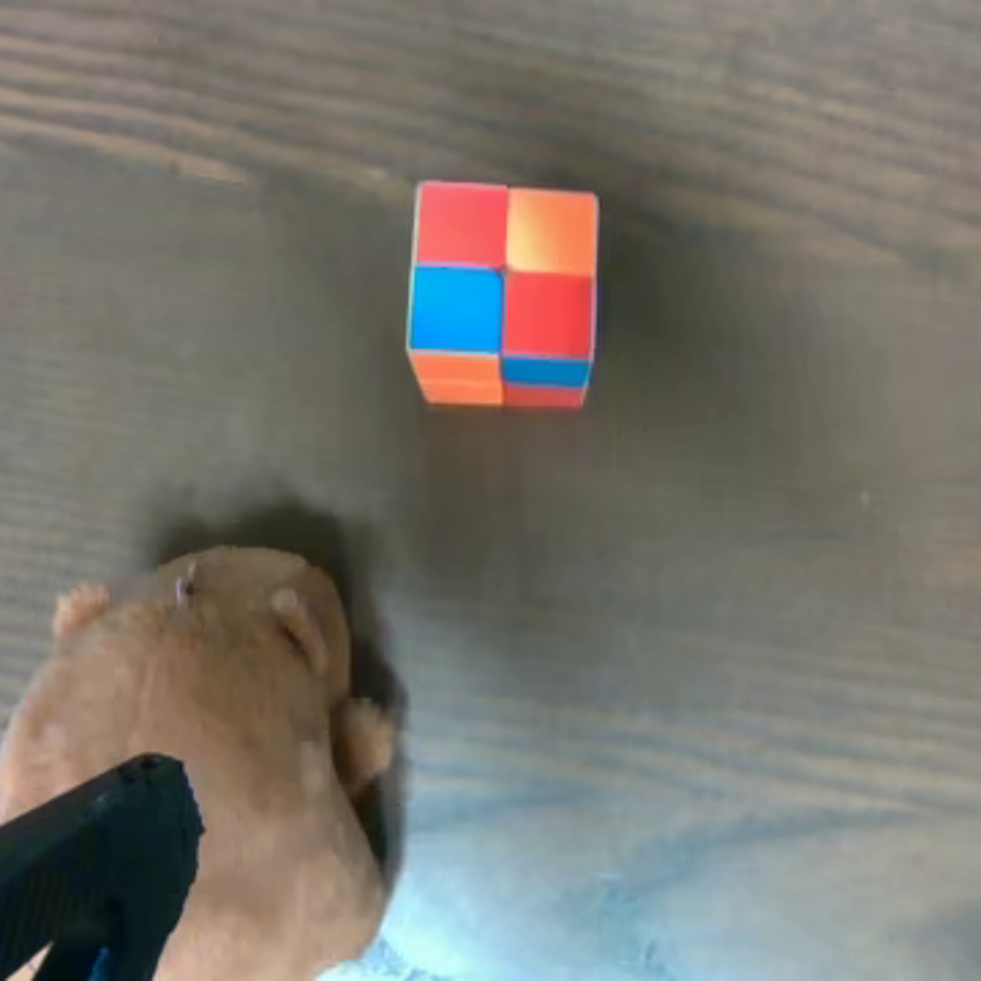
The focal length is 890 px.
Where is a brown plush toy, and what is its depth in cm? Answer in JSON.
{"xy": [197, 671], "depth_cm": 19.0}
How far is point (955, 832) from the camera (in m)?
0.274
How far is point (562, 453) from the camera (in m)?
0.283
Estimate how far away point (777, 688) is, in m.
0.276
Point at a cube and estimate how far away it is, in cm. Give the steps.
Position in the image: (505, 241)
Endpoints: (498, 404), (506, 188)
Span in the image = √((506 − 498)² + (404 − 188)²) = 216 px
Real span ≈ 6.2 cm
Distance from the camera = focal length × real span / span in the image = 890 × 6.2 / 216 = 25.5 cm
